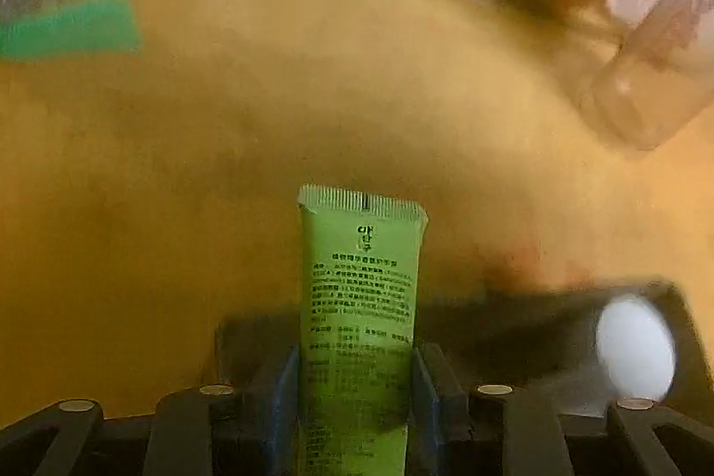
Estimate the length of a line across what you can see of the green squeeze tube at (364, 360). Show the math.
Physical size ≈ 2.5 cm
Endpoints: (302, 360), (409, 361)
Apparent size = √((409 − 302)² + (361 − 360)²) = 107 px
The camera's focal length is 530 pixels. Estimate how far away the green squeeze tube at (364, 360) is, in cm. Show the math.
Depth = focal length × physical size ÷ apparent size = 530 × 2.5 ÷ 107 = 12.4 cm
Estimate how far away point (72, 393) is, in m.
0.14
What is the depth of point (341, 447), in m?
0.11
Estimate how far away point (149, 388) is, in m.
0.16
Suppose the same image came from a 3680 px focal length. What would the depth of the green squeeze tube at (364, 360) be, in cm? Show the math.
Depth = focal length × physical size ÷ apparent size = 3680 × 2.5 ÷ 107 = 86.0 cm
